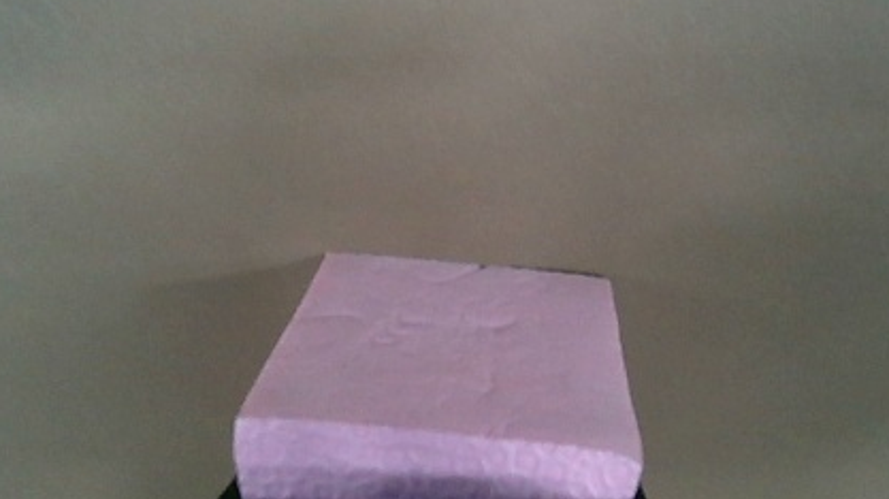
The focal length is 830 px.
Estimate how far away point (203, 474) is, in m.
0.19
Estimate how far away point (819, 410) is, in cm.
19.0
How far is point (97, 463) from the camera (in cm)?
18.8
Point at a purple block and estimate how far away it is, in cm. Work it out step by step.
Pixel: (440, 446)
Endpoints: (237, 468), (640, 468)
Size in the image = 640 - 237 = 403 px
True size: about 5.8 cm
Depth = focal length * true size / size in the image = 830 * 5.8 / 403 = 11.9 cm
